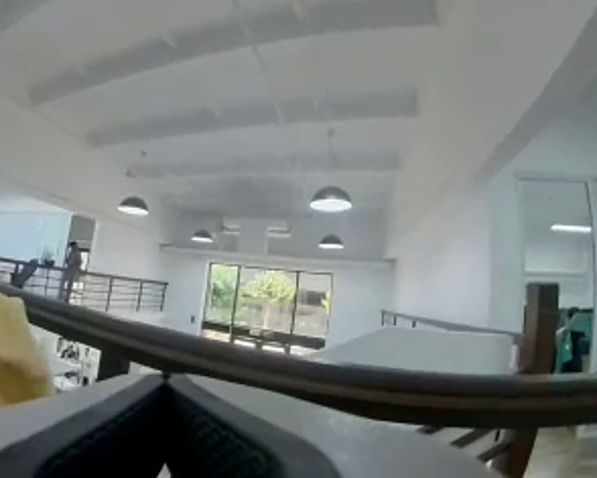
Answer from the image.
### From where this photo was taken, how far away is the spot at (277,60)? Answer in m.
About 3.21 meters

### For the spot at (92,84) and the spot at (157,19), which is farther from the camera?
The spot at (92,84)

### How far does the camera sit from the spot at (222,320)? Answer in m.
About 5.92 meters

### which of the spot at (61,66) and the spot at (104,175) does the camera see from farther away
The spot at (104,175)

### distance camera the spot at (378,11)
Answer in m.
About 2.69 meters

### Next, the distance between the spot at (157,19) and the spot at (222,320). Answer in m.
About 5.21 meters

